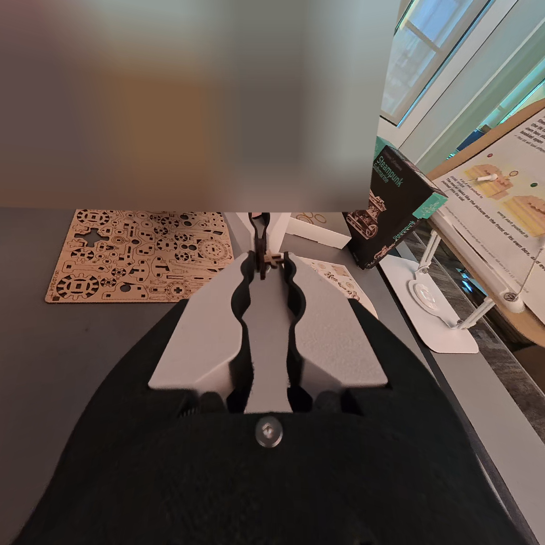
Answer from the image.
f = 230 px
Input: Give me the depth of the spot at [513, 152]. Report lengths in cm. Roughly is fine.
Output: 35
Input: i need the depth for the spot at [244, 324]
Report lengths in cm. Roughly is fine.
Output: 8
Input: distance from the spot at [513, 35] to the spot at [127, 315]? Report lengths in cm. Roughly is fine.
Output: 381
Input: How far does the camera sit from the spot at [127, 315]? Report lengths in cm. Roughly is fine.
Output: 22
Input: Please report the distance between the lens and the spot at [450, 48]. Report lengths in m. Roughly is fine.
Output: 2.42
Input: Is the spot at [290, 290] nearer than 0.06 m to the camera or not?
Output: No
